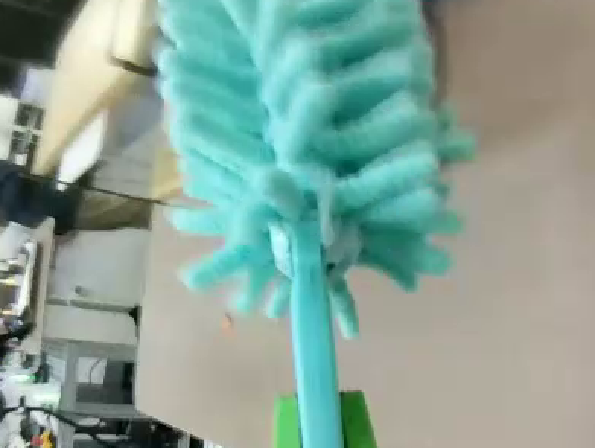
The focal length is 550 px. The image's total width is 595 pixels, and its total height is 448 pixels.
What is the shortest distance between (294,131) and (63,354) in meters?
2.329

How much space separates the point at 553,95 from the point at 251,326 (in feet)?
1.708

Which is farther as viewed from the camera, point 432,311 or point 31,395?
point 31,395

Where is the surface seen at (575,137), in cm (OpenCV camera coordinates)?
(25.0, -8.0, 45.2)

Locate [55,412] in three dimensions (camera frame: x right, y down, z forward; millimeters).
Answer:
(-994, 771, 2041)

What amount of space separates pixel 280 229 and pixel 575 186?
0.391 m

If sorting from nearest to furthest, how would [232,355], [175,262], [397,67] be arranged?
[397,67]
[232,355]
[175,262]

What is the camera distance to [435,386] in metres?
0.523

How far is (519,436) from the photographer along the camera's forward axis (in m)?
0.438

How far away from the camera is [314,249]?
141 millimetres

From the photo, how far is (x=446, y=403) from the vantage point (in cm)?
50.9

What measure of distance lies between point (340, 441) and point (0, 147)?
15.656 ft

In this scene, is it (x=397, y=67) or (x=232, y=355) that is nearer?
(x=397, y=67)

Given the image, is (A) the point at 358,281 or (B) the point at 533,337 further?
(A) the point at 358,281

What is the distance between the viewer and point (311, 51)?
14.2 cm

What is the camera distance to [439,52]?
1.987 ft

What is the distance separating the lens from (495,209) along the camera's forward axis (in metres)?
0.510

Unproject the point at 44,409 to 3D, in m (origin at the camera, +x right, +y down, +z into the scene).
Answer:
(-1.050, 0.767, 2.054)

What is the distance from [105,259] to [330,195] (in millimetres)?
3621

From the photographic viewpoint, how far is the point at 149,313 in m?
1.100

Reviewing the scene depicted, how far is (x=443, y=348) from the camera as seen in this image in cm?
52.8

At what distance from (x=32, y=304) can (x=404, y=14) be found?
7.325ft

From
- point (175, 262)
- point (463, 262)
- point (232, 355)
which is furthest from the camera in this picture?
point (175, 262)
